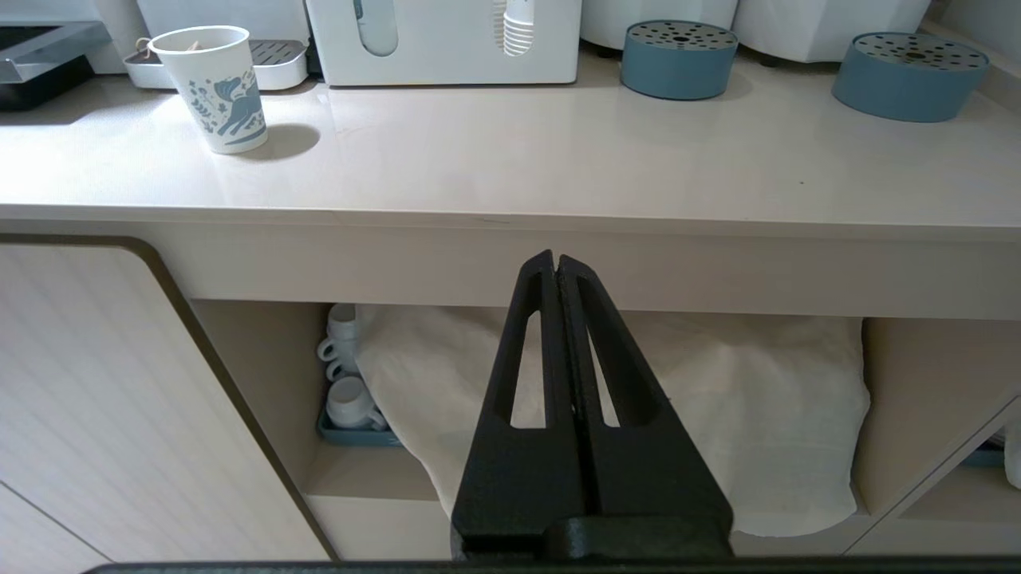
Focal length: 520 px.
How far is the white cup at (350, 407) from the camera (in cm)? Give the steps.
Real size ≈ 7.7 cm
Endpoints: (336, 382), (362, 427)
Size in pixels = √((362 − 336)² + (427 − 382)²) = 52 px
Distance = focal length × real size / size in pixels = 520 × 7.7 / 52 = 77.0 cm
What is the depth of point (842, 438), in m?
0.705
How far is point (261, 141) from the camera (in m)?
0.469
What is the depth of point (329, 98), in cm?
54.8
